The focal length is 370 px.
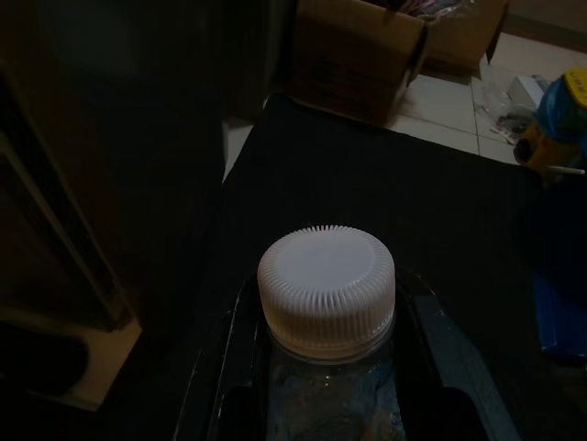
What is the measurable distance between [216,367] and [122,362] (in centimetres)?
70.9

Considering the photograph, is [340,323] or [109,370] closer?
[340,323]

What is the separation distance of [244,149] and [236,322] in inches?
38.13

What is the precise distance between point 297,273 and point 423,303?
0.090 ft

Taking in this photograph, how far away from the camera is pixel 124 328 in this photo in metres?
0.702

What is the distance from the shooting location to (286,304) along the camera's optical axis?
0.070 metres

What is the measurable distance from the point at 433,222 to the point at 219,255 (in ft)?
1.788

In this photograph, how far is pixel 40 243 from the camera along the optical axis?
44.4cm

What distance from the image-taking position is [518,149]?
3.823 ft

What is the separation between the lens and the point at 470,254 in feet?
2.981

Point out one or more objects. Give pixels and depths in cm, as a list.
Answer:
- white-capped bottle (326,291): 6.9 cm

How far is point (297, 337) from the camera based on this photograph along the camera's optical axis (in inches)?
2.79

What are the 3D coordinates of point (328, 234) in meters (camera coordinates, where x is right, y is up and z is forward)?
(0.009, -0.004, 0.085)

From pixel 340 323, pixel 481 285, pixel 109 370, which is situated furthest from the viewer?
pixel 481 285

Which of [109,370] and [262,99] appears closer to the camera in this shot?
[109,370]

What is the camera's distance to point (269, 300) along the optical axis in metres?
0.073

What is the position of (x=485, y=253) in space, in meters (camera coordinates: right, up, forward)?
(0.487, -0.089, 0.919)

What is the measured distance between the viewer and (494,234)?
0.958m
